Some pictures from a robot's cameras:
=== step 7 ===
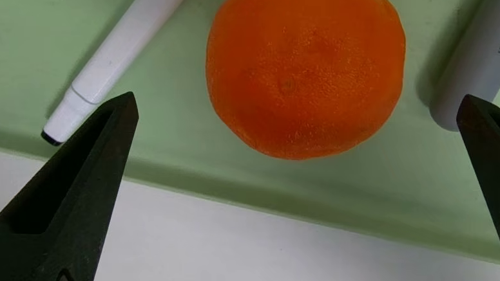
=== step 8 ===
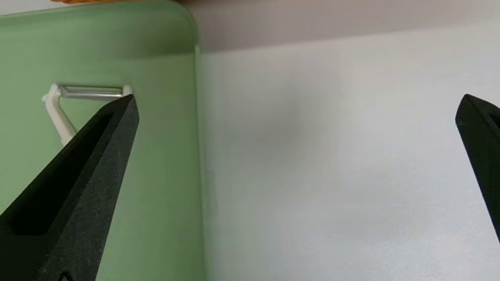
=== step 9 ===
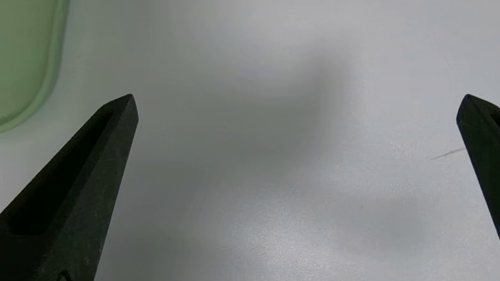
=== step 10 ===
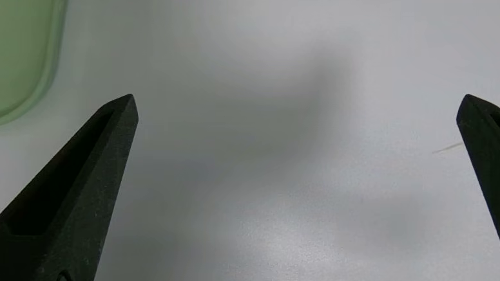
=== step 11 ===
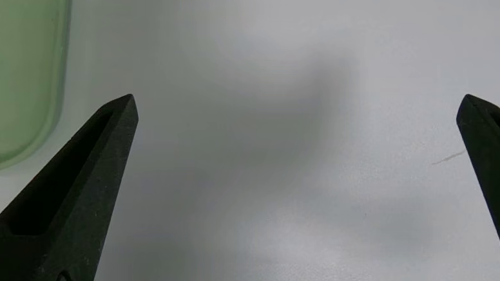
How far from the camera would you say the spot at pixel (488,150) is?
98 mm
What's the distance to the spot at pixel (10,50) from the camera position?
210 mm
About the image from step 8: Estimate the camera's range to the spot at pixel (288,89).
292 mm
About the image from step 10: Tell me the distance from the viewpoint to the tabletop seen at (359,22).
209 mm
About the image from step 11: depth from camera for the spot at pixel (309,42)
214 mm
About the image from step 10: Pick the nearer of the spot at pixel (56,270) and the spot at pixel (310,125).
the spot at pixel (56,270)
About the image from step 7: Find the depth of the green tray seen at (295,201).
227 mm
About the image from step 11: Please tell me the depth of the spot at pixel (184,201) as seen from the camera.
211 mm
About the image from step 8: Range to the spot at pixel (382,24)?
289 mm
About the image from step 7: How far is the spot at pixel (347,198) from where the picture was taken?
224 mm
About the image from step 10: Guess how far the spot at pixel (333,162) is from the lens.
208 mm
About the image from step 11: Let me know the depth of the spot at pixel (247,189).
212 mm
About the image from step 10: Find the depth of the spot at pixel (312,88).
207 mm
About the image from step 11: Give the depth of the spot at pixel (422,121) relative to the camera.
214 mm
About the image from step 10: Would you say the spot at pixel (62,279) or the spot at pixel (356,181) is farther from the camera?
the spot at pixel (356,181)
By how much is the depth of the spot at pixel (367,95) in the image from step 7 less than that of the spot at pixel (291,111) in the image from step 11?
83 mm
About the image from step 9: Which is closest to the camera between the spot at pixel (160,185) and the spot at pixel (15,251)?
the spot at pixel (15,251)
